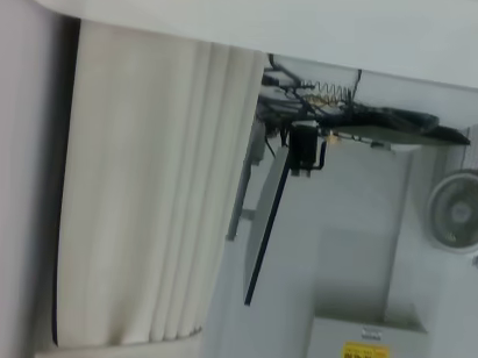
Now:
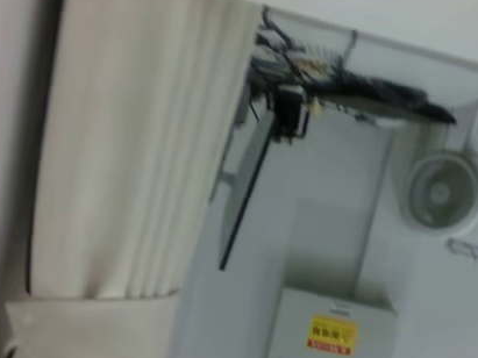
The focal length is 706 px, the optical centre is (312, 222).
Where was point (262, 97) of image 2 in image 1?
[277, 133]
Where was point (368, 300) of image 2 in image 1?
[398, 323]
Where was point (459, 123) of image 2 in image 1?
[474, 143]
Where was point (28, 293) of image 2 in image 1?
[55, 344]
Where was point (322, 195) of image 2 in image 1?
[345, 222]
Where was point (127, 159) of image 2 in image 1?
[142, 210]
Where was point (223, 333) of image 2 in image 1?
out of view
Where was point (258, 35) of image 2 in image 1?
[267, 77]
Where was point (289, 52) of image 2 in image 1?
[298, 90]
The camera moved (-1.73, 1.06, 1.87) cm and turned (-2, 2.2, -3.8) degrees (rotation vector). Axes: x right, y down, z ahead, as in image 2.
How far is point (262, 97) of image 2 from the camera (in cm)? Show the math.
Match in image 1: (277, 133)
Lens distortion: small
With the camera's turn undone = (277, 133) rotated by (2, -2.2, 3.8) degrees = (256, 105)
Shift in y = 105 - 97 = 8 px, too small to triangulate
Estimated depth ≈ 210.5 cm
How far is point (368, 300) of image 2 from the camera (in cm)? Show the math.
Match in image 1: (398, 323)
Lens distortion: small
With the camera's turn undone = (398, 323) rotated by (2, -2.2, 3.8) degrees = (364, 302)
Shift in x = 364 - 368 = -4 px, too small to triangulate
Estimated depth ≈ 309.1 cm
